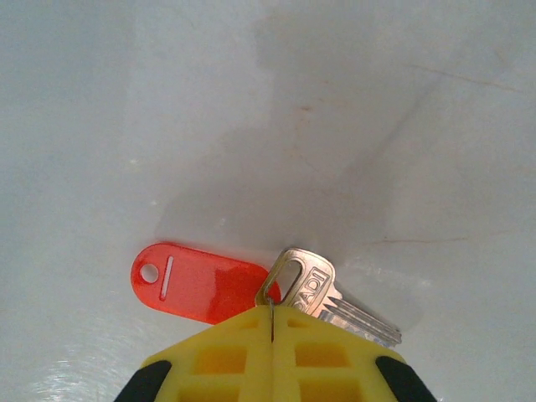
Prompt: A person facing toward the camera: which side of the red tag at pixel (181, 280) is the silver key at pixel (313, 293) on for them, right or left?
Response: Left.

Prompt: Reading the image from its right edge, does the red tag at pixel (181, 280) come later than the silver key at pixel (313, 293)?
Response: Yes.

